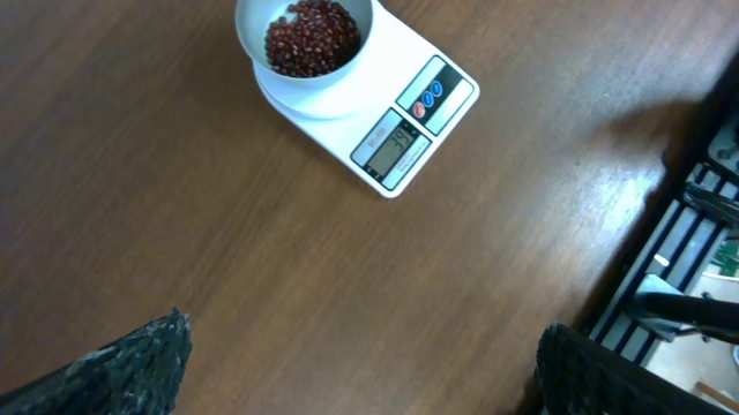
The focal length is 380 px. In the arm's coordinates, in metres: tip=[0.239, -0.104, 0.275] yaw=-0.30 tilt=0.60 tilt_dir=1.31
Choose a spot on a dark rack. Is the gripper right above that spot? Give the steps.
Dark rack: at (681, 241)
Going straight down, the gripper lands at: (376, 280)
Error right in the picture: about 0.303 m
Error up in the picture: about 0.039 m
Picture right, in the arm's axes = (cos(yaw), sin(yaw)) = (cos(-0.30), sin(-0.30)) = (0.955, -0.296)
Picture up, in the arm's axes = (-sin(yaw), cos(yaw)) = (0.296, 0.955)
Move = error right * picture right + error up * picture up = 0.303 * (0.955, -0.296) + 0.039 * (0.296, 0.955) = (0.301, -0.052) m
New position = tip + move = (0.239, -0.104) + (0.301, -0.052) = (0.540, -0.156) m
Length of the move = sqrt(0.301^2 + (-0.052)^2) = 0.305 m
Lined up (within 0.02 m)? 0.305 >= 0.02, so no
